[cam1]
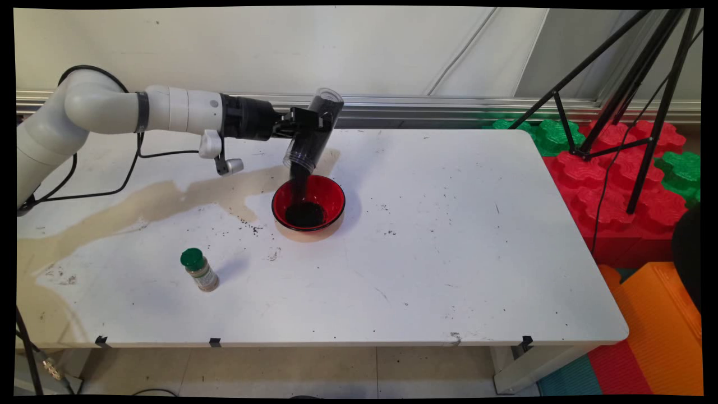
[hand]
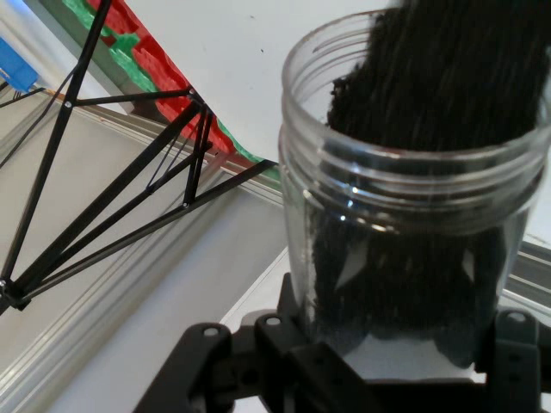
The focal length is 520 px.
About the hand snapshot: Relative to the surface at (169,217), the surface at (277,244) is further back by 15 cm.
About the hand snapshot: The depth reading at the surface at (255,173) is 79 cm.
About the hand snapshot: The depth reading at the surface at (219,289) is 93 cm.
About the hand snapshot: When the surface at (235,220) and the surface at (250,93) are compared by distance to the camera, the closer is the surface at (250,93).
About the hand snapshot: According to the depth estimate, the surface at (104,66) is 115 cm from the camera.
